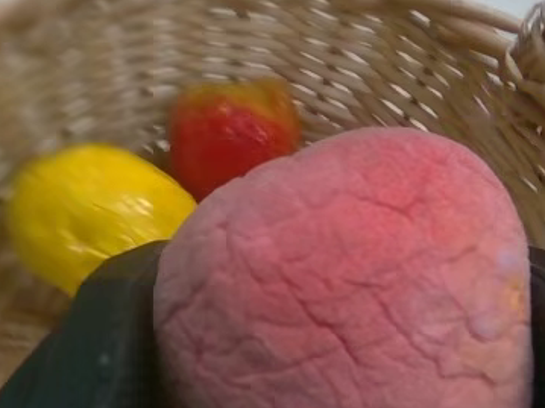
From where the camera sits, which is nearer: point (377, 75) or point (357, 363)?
point (357, 363)

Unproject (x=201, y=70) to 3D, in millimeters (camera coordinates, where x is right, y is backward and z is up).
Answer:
(-26, -215, 48)

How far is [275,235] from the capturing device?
6.9 cm

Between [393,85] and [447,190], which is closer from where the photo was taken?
[447,190]

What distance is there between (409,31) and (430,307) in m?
0.146

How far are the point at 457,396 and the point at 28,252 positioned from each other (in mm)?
157

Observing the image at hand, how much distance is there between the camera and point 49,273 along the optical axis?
0.185 m

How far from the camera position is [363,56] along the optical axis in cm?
20.7

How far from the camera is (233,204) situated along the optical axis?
0.074m

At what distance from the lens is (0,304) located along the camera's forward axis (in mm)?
200

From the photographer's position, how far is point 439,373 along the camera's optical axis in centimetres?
6.4

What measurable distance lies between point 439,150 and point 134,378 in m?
0.048

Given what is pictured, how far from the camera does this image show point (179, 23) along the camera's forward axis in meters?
0.203

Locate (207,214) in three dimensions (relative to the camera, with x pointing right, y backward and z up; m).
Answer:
(-0.008, -0.075, -0.001)

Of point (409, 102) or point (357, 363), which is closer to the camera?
point (357, 363)

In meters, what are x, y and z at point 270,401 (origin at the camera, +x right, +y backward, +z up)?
(0.000, -0.064, -0.021)

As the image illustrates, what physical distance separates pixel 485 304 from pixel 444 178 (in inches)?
0.64

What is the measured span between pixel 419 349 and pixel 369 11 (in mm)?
154

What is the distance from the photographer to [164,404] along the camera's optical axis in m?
0.076

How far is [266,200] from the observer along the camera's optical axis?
72 millimetres
